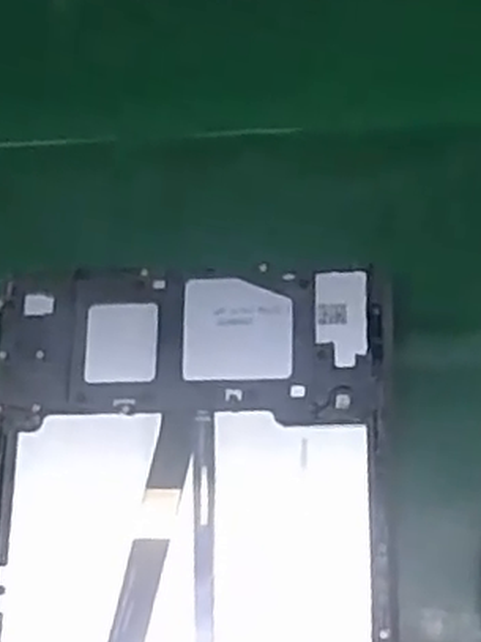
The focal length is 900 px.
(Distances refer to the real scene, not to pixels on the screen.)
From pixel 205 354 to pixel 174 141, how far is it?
0.108 m

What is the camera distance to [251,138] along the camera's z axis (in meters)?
0.404

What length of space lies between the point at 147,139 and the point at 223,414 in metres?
0.139

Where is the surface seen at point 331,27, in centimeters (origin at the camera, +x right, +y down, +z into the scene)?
(4.3, -13.3, 43.1)

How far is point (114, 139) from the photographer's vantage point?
16.35 inches

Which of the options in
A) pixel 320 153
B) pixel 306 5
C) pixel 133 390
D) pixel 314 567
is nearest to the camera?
pixel 314 567

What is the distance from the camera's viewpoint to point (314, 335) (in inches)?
13.62

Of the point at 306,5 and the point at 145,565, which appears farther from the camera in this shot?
the point at 306,5

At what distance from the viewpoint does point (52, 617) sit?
1.048 ft

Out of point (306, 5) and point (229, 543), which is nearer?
point (229, 543)

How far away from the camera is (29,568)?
32.9 centimetres

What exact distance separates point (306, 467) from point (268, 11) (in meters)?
0.225

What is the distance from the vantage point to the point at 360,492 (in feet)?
1.051

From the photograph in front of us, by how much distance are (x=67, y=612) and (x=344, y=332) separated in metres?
0.146

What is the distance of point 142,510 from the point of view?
33.0 centimetres

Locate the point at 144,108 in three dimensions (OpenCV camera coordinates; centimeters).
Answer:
(-4.2, -9.3, 42.0)

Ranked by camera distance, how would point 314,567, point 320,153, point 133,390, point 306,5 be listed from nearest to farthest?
1. point 314,567
2. point 133,390
3. point 320,153
4. point 306,5

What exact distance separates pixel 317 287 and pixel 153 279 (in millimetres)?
65

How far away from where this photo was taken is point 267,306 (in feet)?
1.159

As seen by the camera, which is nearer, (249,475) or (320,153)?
(249,475)

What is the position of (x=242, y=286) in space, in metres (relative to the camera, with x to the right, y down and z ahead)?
(0.001, -0.013, 0.358)

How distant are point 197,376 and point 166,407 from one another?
0.67 inches

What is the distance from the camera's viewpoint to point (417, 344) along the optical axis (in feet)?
1.186
